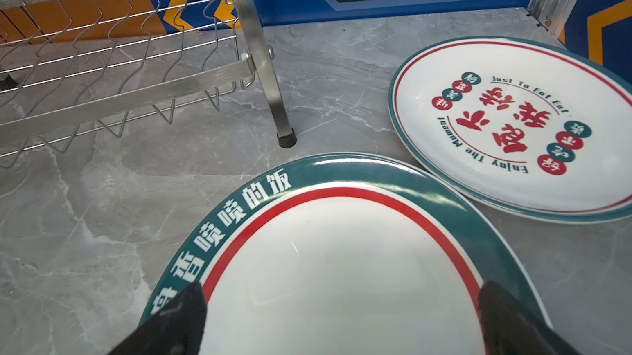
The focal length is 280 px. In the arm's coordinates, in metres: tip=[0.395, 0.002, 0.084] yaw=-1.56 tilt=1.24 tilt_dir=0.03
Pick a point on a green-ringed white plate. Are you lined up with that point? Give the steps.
Green-ringed white plate: pixel (341, 261)
Where the gripper would land if lowered straight down: (349, 340)
Gap right in the picture: about -0.004 m
Gap up in the picture: about 0.038 m
Picture right, in the arm's axes = (cos(yaw), sin(yaw)) = (cos(-1.56), sin(-1.56)) = (0.011, -1.000)
Picture up, in the arm's axes = (-sin(yaw), cos(yaw)) = (1.000, 0.011)
Move = gap right * picture right + gap up * picture up = -0.004 * (0.011, -1.000) + 0.038 * (1.000, 0.011) = (0.038, 0.004) m
Goal = tip + move = (0.395, 0.002) + (0.038, 0.004) = (0.433, 0.006) m
Distance to move = sqrt(0.038^2 + 0.004^2) = 0.038 m
Lined up (within 0.02 m)? 0.038 >= 0.02, so no
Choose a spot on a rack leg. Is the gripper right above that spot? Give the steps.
Rack leg: pixel (285, 138)
Where the gripper would land if lowered straight down: (349, 340)
Gap right in the picture: about -0.050 m
Gap up in the picture: about 0.137 m
Picture right, in the arm's axes = (cos(yaw), sin(yaw)) = (cos(-1.56), sin(-1.56)) = (0.011, -1.000)
Picture up, in the arm's axes = (-sin(yaw), cos(yaw)) = (1.000, 0.011)
Move = gap right * picture right + gap up * picture up = -0.050 * (0.011, -1.000) + 0.137 * (1.000, 0.011) = (0.136, 0.052) m
Goal = tip + move = (0.395, 0.002) + (0.136, 0.052) = (0.531, 0.054) m
Distance to move = sqrt(0.136^2 + 0.052^2) = 0.146 m
Lined up (within 0.02 m)? 0.146 >= 0.02, so no
